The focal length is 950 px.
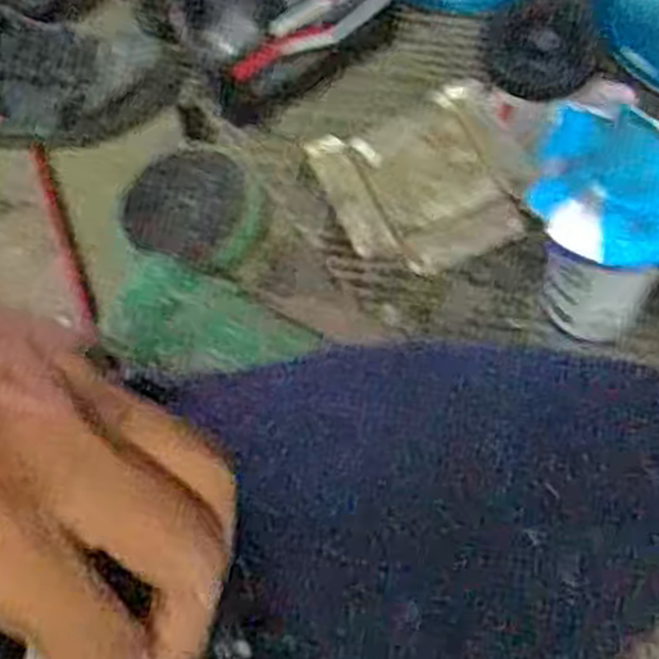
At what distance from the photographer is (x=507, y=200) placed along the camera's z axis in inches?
33.89

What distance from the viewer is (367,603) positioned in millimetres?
465

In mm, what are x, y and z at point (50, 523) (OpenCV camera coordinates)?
(-64, 44, 232)

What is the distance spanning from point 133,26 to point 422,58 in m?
0.30

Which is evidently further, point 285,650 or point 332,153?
point 332,153

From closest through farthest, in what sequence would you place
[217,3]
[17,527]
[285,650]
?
[17,527] < [285,650] < [217,3]

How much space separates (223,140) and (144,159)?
0.08m

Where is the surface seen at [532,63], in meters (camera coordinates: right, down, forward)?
(0.209, -0.274, 0.938)

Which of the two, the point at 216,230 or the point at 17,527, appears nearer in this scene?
the point at 17,527

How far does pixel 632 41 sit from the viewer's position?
2.837 feet

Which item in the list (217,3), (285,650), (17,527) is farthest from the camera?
(217,3)

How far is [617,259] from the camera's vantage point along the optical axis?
609 millimetres

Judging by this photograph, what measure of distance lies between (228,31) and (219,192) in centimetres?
15.4

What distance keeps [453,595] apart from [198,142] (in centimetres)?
59.3

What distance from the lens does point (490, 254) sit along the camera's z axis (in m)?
0.85

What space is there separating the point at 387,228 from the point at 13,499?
0.66 m

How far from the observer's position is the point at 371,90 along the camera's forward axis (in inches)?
36.90

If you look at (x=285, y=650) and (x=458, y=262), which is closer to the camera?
(x=285, y=650)

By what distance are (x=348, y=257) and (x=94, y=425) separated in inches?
24.53

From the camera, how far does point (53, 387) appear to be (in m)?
0.25

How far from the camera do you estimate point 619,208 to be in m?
0.60

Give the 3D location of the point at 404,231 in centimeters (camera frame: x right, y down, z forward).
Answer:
(6.9, -9.1, 86.5)

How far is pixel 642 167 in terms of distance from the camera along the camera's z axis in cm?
62.7
